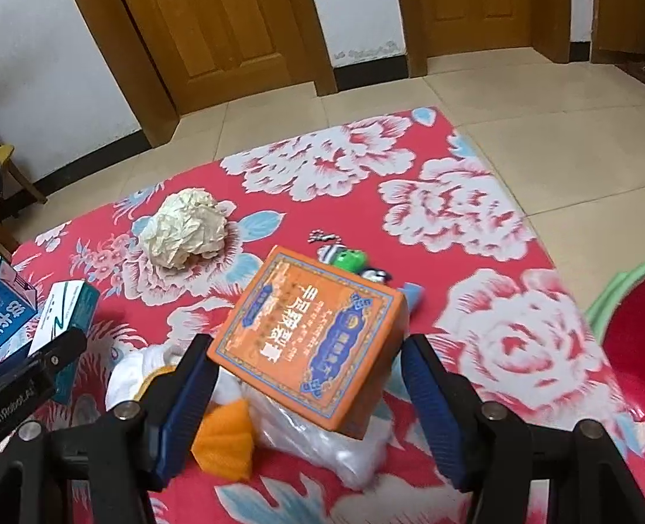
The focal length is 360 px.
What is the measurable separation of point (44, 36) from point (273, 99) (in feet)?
4.092

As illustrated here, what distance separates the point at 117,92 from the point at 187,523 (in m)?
1.826

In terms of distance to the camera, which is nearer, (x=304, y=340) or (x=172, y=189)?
(x=304, y=340)

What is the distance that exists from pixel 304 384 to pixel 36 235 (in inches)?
83.99

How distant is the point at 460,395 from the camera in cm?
8.0

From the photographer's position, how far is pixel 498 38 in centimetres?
155.1

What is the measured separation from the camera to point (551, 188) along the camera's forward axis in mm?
934

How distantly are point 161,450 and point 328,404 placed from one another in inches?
1.73

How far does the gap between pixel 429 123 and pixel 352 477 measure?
0.303m

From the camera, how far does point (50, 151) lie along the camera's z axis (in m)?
1.558

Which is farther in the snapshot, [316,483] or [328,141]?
[328,141]

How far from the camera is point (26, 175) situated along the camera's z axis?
1.632 meters

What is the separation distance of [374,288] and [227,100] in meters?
1.963

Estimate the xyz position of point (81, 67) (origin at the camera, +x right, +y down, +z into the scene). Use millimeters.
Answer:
(-1146, -921, 1241)

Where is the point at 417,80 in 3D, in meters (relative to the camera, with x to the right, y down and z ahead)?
(0.451, -0.843, 1.491)

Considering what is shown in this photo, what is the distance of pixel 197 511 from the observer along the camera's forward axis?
0.153 meters

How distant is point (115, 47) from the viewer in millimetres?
1242

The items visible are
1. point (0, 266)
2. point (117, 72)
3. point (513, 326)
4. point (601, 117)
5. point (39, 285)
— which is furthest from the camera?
point (117, 72)

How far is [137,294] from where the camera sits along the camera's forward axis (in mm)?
264

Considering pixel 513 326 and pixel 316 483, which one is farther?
pixel 513 326

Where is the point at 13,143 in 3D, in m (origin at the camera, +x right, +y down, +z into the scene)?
(-1.801, -0.679, 1.433)

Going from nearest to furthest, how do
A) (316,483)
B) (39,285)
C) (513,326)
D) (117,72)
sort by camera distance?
1. (316,483)
2. (513,326)
3. (39,285)
4. (117,72)

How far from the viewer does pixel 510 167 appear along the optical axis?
3.374 feet
